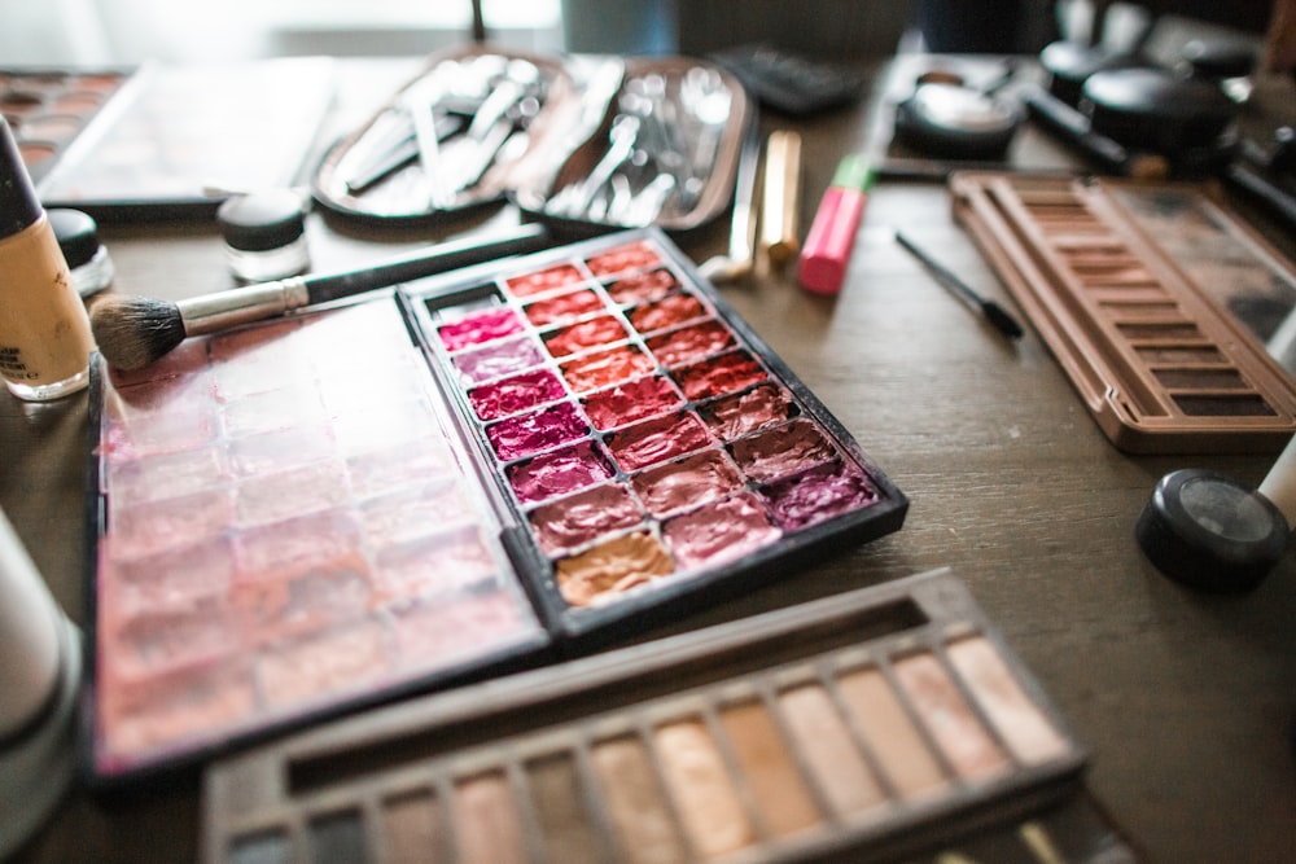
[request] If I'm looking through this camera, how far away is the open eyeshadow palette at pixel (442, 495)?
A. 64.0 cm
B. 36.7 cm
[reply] B.
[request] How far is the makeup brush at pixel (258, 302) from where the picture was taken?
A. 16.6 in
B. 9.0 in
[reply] A.
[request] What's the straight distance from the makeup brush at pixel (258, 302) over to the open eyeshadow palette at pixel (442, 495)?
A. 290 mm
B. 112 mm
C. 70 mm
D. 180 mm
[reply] B.
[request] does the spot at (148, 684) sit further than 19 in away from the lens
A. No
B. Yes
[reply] A.
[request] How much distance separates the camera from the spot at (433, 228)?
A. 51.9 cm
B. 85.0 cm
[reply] A.
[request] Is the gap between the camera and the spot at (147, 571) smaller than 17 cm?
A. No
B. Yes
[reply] A.
